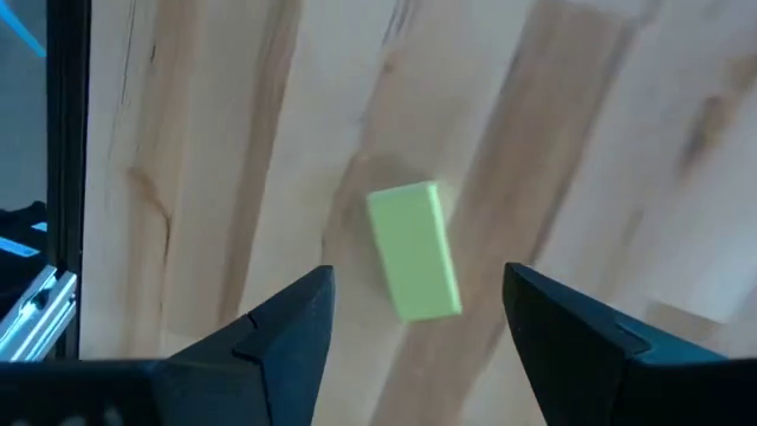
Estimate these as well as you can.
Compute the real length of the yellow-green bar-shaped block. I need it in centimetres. approx. 7 cm
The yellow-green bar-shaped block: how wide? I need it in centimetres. approx. 3 cm
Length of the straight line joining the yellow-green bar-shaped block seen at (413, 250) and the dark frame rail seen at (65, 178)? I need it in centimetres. approx. 18 cm
